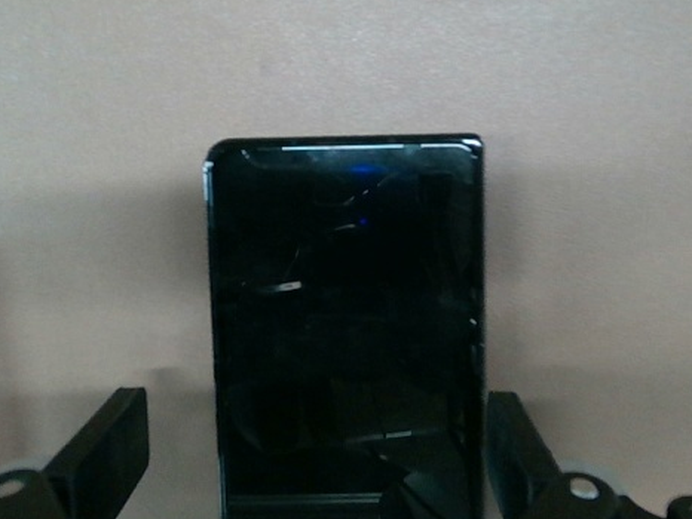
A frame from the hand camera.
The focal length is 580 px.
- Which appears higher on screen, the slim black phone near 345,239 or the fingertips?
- the slim black phone near 345,239
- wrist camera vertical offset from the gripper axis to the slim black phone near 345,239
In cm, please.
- 5.1cm up
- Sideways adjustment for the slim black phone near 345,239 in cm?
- 0.8cm to the right
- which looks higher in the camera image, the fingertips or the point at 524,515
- the fingertips
